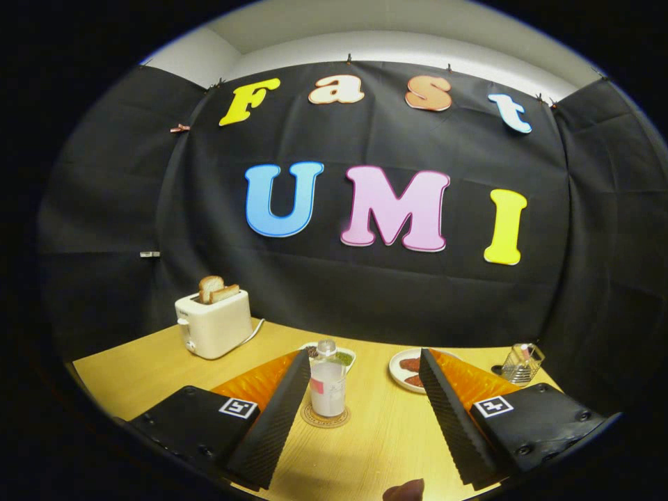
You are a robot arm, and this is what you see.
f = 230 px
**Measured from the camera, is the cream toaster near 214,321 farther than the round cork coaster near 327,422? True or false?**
True.

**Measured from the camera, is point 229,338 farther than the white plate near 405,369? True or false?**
True.

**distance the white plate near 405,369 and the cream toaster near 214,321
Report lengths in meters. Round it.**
0.46 m.

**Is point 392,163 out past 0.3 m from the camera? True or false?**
True.

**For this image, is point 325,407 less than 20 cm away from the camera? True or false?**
False.

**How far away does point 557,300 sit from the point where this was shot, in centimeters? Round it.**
53 cm.

